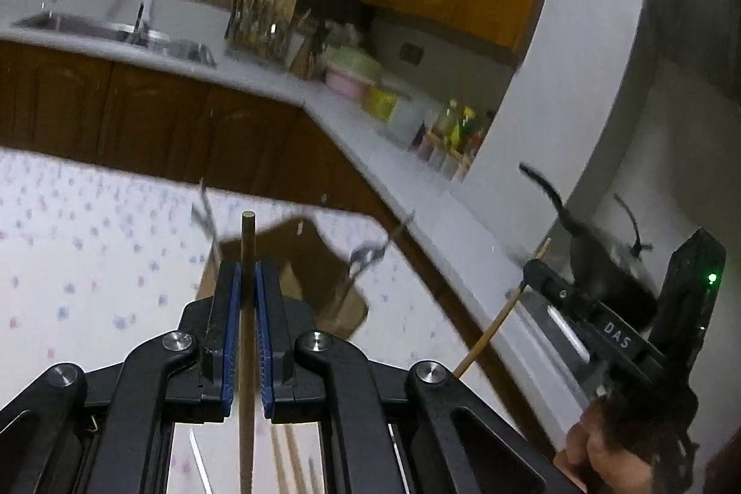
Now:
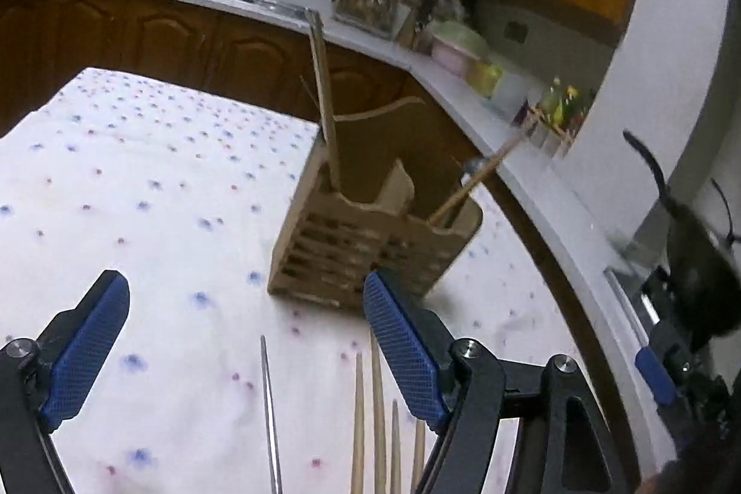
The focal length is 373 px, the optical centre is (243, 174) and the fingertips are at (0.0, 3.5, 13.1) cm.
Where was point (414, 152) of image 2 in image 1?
[300, 256]
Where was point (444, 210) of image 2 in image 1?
[331, 305]
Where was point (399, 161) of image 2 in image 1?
[288, 263]
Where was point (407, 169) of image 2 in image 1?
[295, 271]
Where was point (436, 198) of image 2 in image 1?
[323, 293]
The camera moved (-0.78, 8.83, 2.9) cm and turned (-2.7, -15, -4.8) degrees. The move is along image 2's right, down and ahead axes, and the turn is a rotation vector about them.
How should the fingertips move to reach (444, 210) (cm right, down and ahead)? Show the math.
Same point in image 1: (331, 305)
Lens distortion: too large to triangulate
Depth by eye ≈ 28.3 cm
Right of the camera ≈ 17.1 cm
Down from the camera ≈ 3.0 cm
From the fingertips = (right, down, depth) − fingertips = (17.1, 3.0, 28.3) − (0.0, 3.5, 13.1) = (17.1, -0.5, 15.2) cm
Is that point where the fingertips would close? no
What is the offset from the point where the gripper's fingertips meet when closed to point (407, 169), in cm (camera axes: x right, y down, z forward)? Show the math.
Same point in image 1: (295, 271)
Lens distortion: small
Without the rotation = (295, 271) rotated by (2.7, 15, 4.8) degrees = (391, 267)
Parallax in y = 267 − 169 = 98 px
Pixels from centre = 267 − 174 = 93 px
Depth = (focal length × move down − pixels from centre × move ahead) ÷ parallax = (373 × 8.83 − 93 × 2.9) ÷ 98 = (3293.59 − 269.7) ÷ 98 = 3023.89 ÷ 98 = 30.9 cm
Right of the camera ≈ 14.5 cm
Down from the camera ≈ -0.4 cm
From the fingertips = (right, down, depth) − fingertips = (14.5, -0.4, 30.9) − (0.0, 3.5, 13.1) = (14.5, -3.9, 17.8) cm
Is that point where the fingertips would close? no
